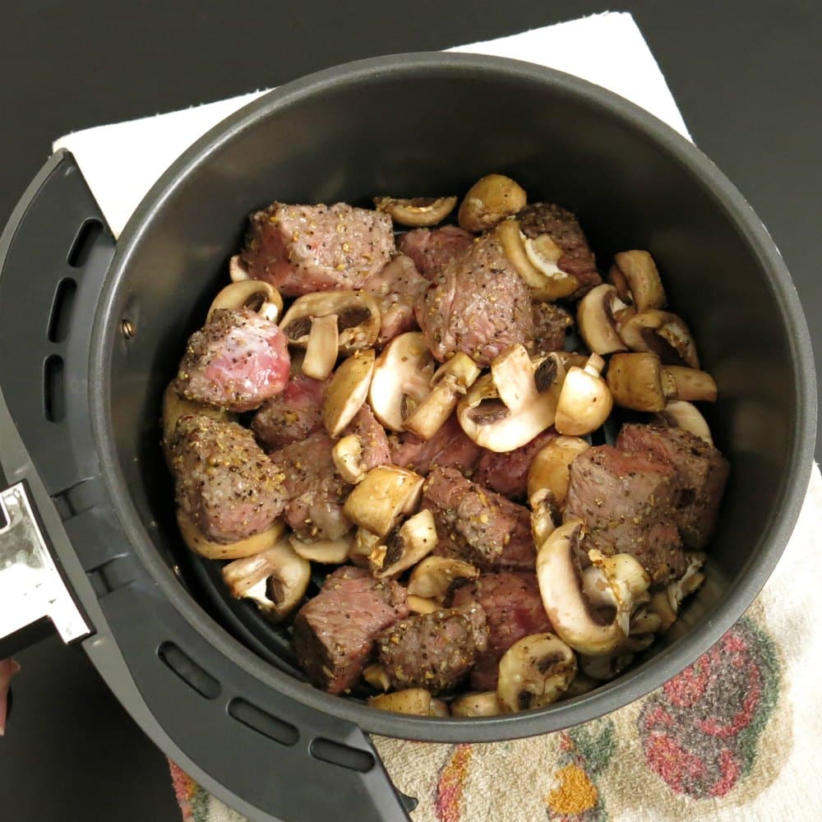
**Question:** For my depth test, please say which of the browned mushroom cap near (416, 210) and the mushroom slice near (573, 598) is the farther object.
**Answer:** the browned mushroom cap

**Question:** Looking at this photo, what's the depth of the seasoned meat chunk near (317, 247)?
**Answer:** 0.389 m

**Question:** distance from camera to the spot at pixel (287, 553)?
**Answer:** 0.381 m

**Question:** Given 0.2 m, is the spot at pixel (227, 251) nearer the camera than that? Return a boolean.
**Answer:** false

